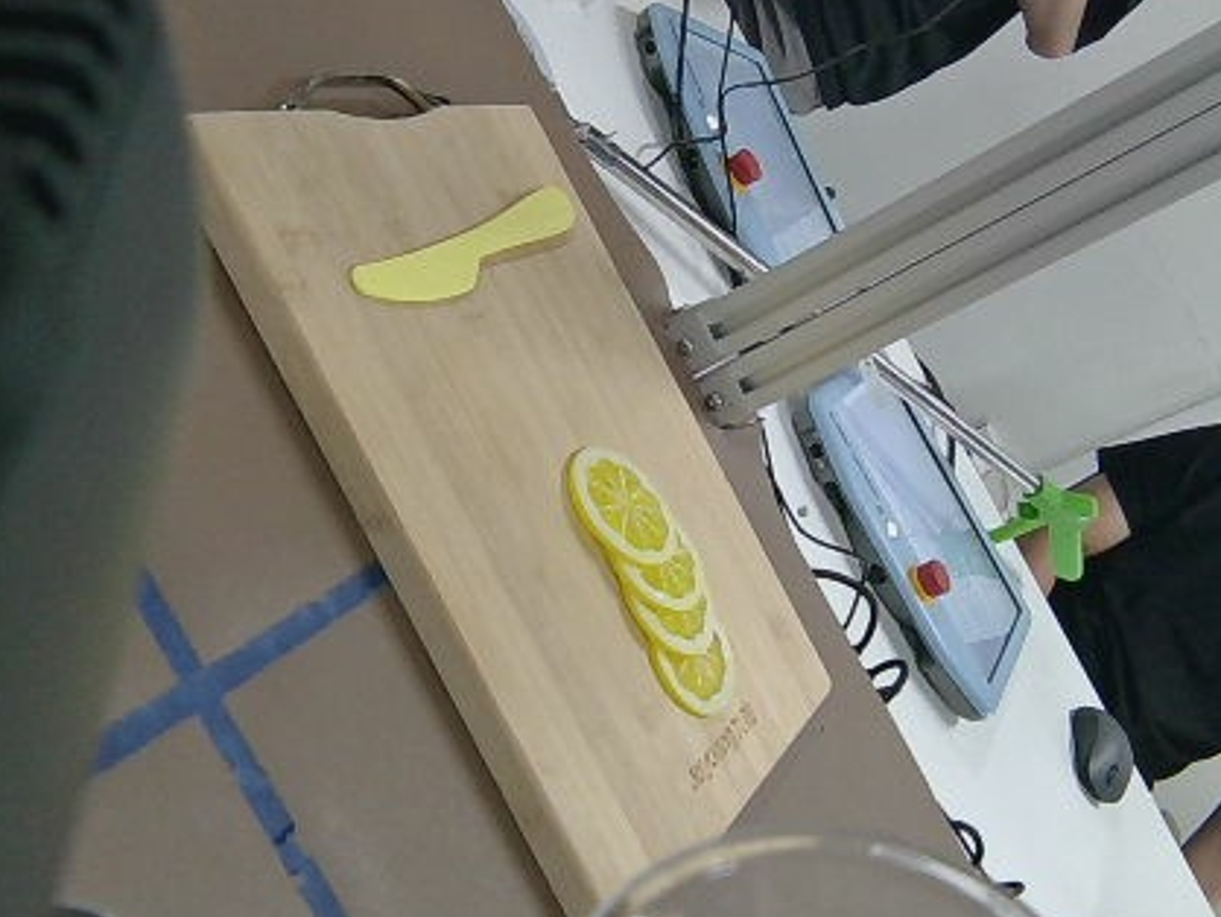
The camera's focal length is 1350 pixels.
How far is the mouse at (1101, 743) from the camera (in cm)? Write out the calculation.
Actual size ~ 8.9 cm
Opposite edges: (1099, 709), (1106, 802)
Size in the image = sqrt((1106 - 1099)**2 + (802 - 709)**2) = 93 px
Depth = focal length * actual size / size in the image = 1350 * 8.9 / 93 = 129.2 cm
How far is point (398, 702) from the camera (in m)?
0.453
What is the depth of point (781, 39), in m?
1.532
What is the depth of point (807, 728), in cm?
66.8
